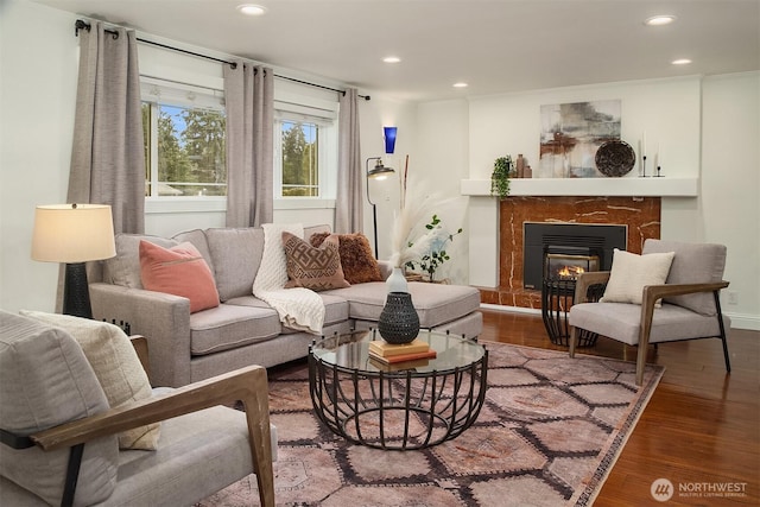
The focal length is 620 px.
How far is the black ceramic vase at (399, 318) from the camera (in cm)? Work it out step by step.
Opposite edges: (399, 291), (399, 345)
Physical size ≈ 24.0 cm
Size in the image = 345 - 291 = 54 px
Depth = focal length × physical size / size in the image = 620 × 24.0 / 54 = 275.6 cm
